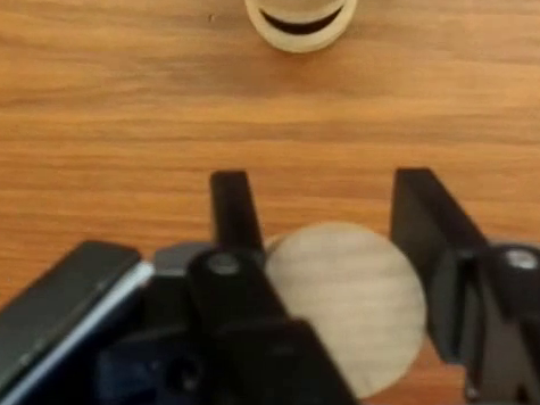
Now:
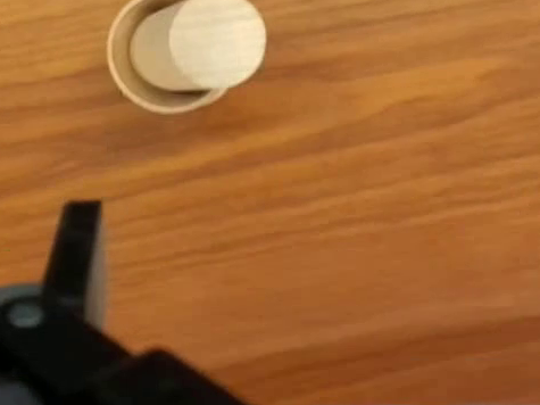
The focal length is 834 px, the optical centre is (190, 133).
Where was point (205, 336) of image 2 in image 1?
hidden
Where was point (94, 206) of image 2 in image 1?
on the gripper
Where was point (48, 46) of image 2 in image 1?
out of view
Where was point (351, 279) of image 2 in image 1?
hidden
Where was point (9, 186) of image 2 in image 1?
[53, 94]
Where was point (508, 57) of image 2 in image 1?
out of view
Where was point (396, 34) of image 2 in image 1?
out of view
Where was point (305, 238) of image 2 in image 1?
hidden
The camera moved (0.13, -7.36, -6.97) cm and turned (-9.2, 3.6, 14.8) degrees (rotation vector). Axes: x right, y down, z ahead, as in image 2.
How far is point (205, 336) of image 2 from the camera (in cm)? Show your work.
Match in image 1: hidden, so can't triangulate
Depth by eye: about 38.7 cm
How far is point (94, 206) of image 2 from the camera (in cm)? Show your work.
Match in image 1: it moves with the camera, so can't triangulate
Depth by eye: about 14.5 cm
